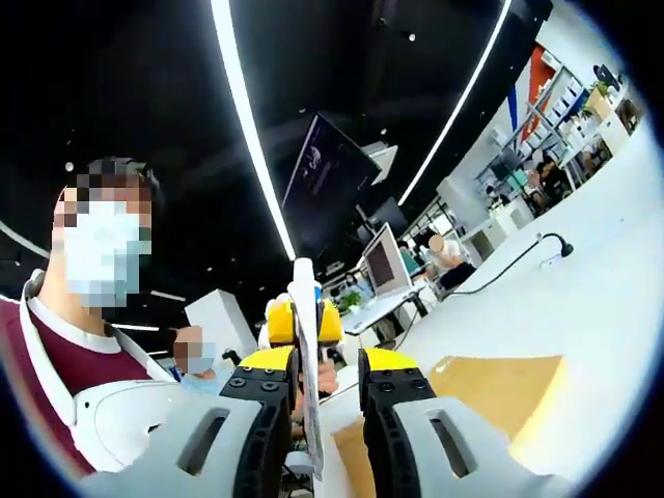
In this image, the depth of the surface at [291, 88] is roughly 1.93 m.
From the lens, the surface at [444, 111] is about 3.09 m away.
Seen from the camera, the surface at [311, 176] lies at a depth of 0.86 m.
